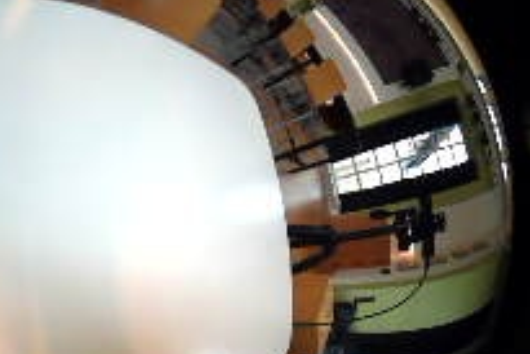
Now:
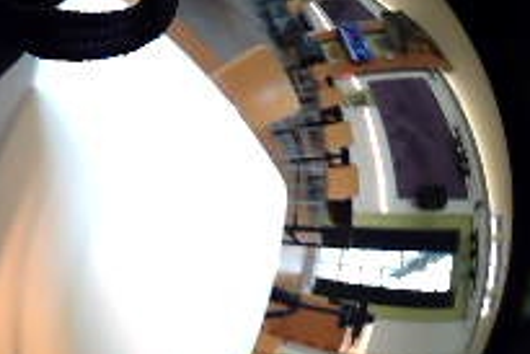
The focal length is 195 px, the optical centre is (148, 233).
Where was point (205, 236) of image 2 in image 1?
[61, 170]
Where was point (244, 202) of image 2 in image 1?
[158, 95]
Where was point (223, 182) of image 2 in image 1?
[85, 72]
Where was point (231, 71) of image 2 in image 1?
out of view
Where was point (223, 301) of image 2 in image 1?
[182, 283]
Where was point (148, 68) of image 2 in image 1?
out of view
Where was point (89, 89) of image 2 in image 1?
out of view
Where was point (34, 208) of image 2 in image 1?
out of view
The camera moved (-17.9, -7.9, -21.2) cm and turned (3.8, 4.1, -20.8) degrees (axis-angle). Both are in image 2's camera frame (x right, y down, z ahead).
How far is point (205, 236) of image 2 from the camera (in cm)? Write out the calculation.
Match in image 1: (61, 170)
Lens distortion: too large to triangulate
Depth ≈ 37.5 cm
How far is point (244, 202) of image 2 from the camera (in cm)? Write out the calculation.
Match in image 1: (158, 95)
Lens distortion: too large to triangulate
Depth ≈ 45.4 cm
